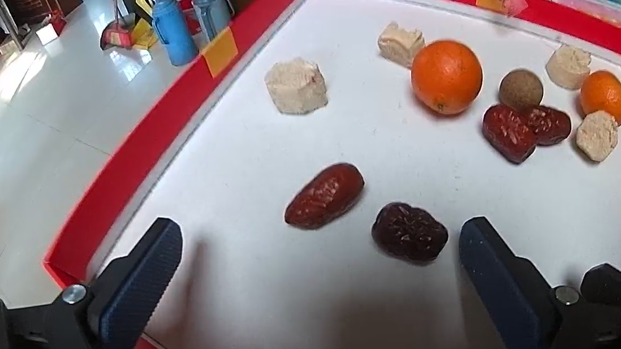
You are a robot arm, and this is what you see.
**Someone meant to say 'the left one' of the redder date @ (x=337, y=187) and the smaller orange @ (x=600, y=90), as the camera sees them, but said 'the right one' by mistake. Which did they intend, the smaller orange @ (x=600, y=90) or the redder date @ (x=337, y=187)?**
the redder date

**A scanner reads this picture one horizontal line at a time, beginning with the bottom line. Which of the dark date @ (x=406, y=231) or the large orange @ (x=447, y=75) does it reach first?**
the dark date

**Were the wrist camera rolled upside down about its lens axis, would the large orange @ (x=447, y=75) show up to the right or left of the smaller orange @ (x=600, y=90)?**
right

